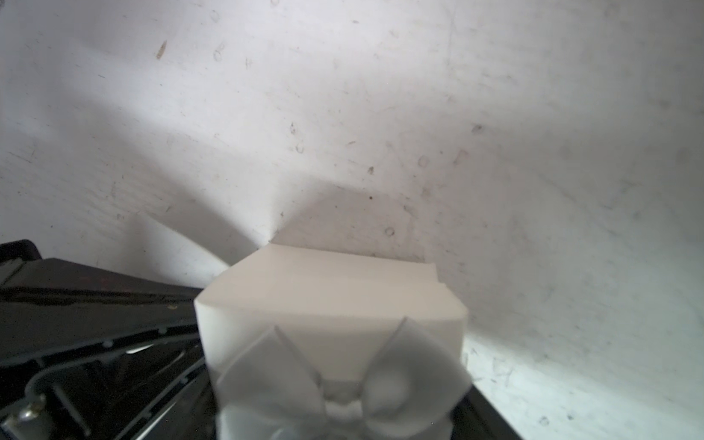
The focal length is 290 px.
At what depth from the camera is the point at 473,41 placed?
101mm

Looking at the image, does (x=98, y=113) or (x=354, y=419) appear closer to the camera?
(x=354, y=419)

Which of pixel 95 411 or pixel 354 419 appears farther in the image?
pixel 95 411

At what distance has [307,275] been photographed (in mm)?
97

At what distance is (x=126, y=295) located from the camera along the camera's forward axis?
10.2 cm

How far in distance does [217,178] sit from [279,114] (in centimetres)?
3.9

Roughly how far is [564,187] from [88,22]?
210 mm

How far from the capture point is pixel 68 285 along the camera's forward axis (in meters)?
0.096

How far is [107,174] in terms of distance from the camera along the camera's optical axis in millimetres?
133

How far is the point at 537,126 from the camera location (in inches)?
4.07

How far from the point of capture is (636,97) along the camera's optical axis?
9.8 centimetres

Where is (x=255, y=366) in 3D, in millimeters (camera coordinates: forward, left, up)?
(74, 25, -35)

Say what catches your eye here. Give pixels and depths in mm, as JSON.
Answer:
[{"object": "grey bow", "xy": [341, 381], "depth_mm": 75}]

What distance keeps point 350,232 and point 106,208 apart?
0.126m

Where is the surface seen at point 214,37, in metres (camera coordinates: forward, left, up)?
(0.112, 0.057, 0.070)

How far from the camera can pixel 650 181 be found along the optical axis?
0.337 feet

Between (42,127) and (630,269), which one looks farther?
(42,127)
